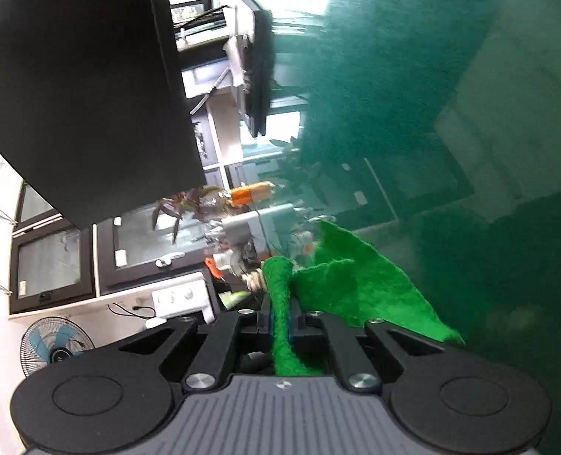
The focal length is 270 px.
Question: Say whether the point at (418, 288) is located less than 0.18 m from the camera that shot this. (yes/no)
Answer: yes

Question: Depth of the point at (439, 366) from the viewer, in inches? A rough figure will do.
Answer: 2 in

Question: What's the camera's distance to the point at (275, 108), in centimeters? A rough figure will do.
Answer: 31 cm

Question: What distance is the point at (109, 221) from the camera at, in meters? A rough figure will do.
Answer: 1.36 m

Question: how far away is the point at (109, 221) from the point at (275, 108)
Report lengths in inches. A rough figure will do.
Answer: 56 in

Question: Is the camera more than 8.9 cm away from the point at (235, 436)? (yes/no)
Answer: no

